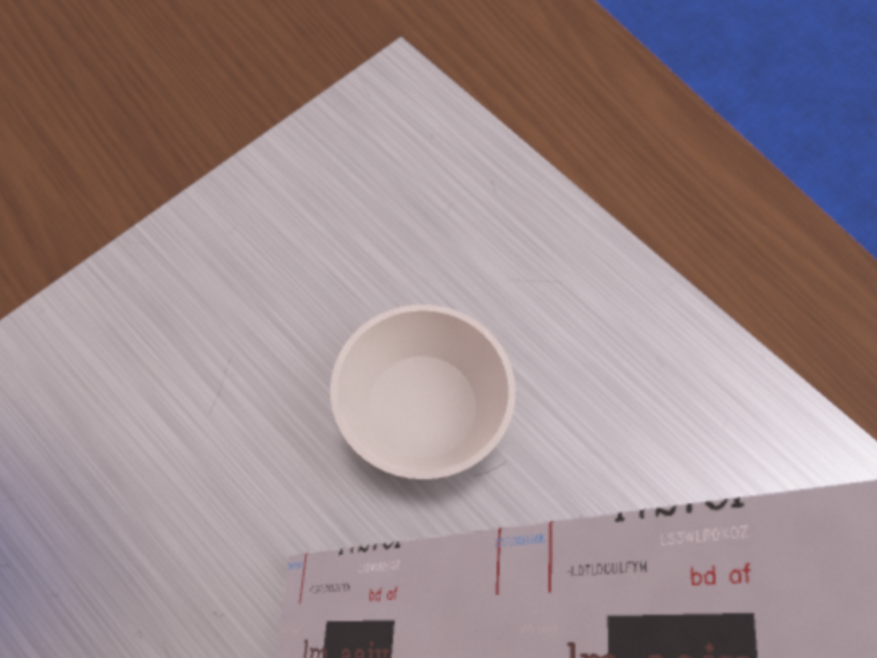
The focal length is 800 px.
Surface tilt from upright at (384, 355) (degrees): 32 degrees
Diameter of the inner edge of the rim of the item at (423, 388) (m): 0.062 meters
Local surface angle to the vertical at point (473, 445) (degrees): 28 degrees
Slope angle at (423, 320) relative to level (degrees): 68 degrees
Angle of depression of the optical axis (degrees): 66 degrees
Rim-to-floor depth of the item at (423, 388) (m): 0.020 meters
